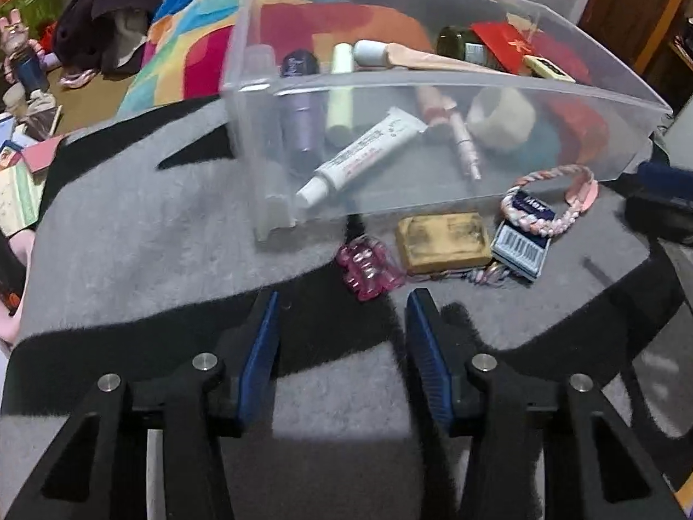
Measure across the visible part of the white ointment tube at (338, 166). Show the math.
Physical span ≈ 5.5 cm
Opposite edges: (295, 197), (413, 115)
Apparent span = √((413 - 295)² + (197 - 115)²) = 144 px
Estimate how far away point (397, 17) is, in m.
0.22
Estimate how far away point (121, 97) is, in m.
0.58
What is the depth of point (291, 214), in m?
0.14
